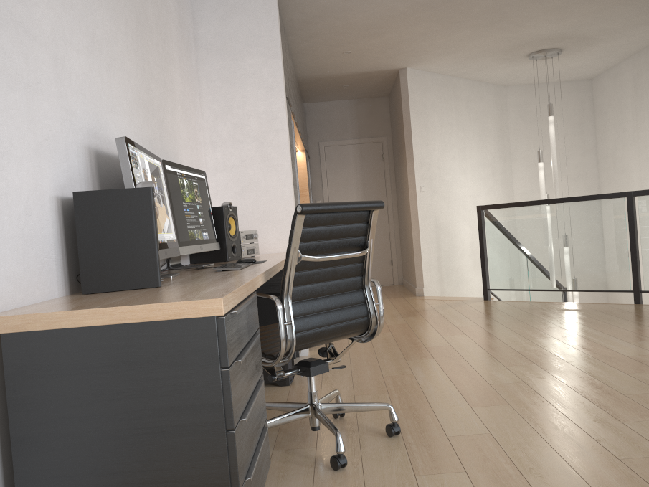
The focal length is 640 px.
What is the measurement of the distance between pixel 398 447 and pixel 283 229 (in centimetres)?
228

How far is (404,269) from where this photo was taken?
8775 mm

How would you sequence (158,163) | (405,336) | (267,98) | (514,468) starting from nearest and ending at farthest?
1. (514,468)
2. (158,163)
3. (267,98)
4. (405,336)

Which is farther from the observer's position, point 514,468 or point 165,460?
point 514,468

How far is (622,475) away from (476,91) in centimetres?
706

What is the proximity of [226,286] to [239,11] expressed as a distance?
318 centimetres

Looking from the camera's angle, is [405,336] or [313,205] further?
[405,336]

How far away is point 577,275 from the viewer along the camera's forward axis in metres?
5.99

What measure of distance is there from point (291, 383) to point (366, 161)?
18.8ft

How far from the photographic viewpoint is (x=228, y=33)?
451 cm

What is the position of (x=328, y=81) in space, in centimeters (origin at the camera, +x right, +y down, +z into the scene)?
(5, -200, 784)

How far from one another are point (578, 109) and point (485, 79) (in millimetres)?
1613

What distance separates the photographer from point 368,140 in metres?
9.06

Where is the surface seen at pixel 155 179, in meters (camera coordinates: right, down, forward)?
(-0.72, -0.27, 2.73)

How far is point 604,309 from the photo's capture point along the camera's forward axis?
17.9ft

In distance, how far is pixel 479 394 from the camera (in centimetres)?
318

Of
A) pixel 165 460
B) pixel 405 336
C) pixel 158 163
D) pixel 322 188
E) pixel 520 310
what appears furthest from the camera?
pixel 322 188

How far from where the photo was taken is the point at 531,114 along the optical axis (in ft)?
29.6

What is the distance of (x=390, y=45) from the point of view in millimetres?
6472

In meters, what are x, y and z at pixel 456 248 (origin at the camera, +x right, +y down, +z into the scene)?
(1.67, 0.06, 8.01)

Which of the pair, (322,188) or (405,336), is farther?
(322,188)

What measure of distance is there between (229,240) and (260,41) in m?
1.60

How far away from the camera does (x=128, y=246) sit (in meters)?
2.04
